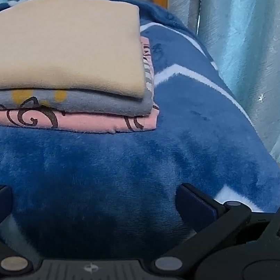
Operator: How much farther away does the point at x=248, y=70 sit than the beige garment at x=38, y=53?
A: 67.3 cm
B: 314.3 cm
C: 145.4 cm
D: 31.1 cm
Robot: D
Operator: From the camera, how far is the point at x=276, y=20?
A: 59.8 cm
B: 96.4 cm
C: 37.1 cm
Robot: C
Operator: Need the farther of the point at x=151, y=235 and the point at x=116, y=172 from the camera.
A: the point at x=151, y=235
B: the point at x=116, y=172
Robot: B
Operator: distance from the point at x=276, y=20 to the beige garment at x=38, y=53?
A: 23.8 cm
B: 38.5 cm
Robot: B
